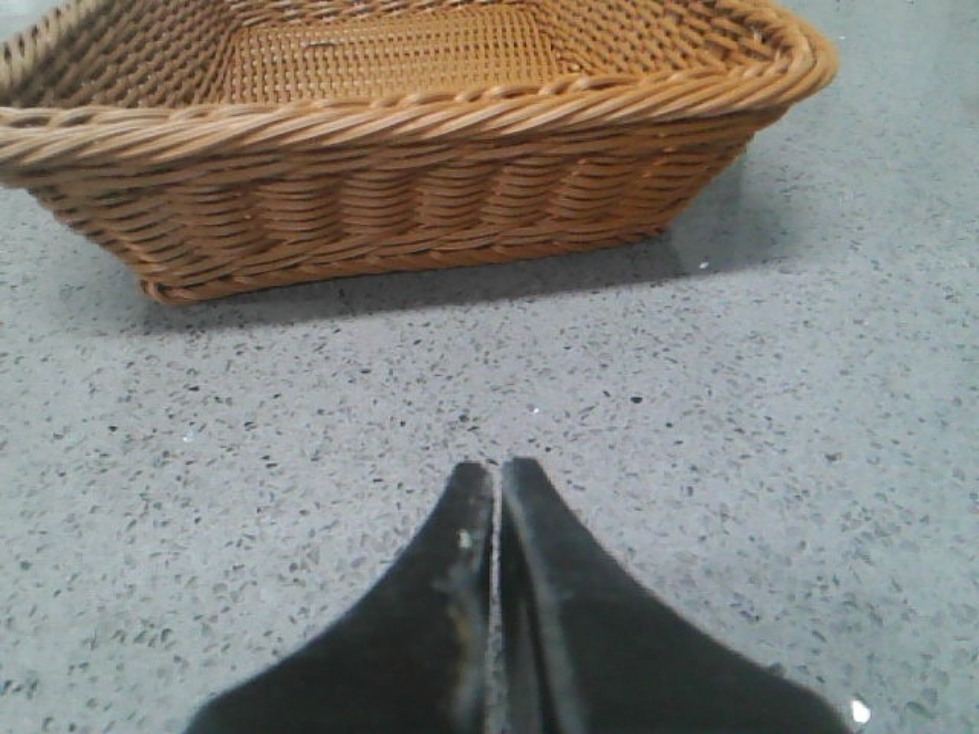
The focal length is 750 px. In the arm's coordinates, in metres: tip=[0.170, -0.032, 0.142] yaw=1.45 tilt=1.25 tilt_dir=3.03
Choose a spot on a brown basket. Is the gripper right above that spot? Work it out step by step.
Brown basket: at (239, 146)
Where the gripper would land: (487, 669)
Error right in the image: about -0.057 m
Error up in the image: about 0.093 m
Image right, in the arm's axes = (cos(yaw), sin(yaw)) = (cos(1.45), sin(1.45)) = (0.121, 0.993)
Image up, in the arm's axes = (-sin(yaw), cos(yaw)) = (-0.993, 0.121)
Move = error right * image right + error up * image up = -0.057 * (0.121, 0.993) + 0.093 * (-0.993, 0.121) = (-0.099, -0.045) m
New position = tip + move = (0.170, -0.032) + (-0.099, -0.045) = (0.071, -0.077) m
Length of the move = sqrt((-0.099)^2 + (-0.045)^2) = 0.109 m
Lined up (within 0.02 m)? 0.109 >= 0.02, so no
